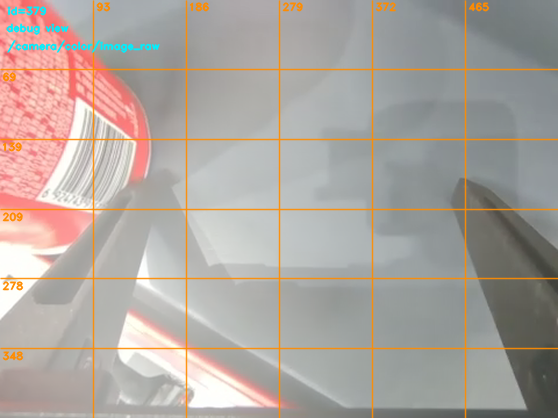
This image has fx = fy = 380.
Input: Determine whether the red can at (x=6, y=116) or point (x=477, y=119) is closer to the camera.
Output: red can at (x=6, y=116)
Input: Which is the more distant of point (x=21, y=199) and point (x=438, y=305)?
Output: point (x=438, y=305)
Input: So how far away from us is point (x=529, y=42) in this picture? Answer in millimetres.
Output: 131
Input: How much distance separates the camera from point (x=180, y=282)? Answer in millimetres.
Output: 129
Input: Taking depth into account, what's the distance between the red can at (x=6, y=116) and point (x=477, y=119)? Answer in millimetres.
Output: 131
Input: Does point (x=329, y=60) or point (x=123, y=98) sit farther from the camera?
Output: point (x=329, y=60)
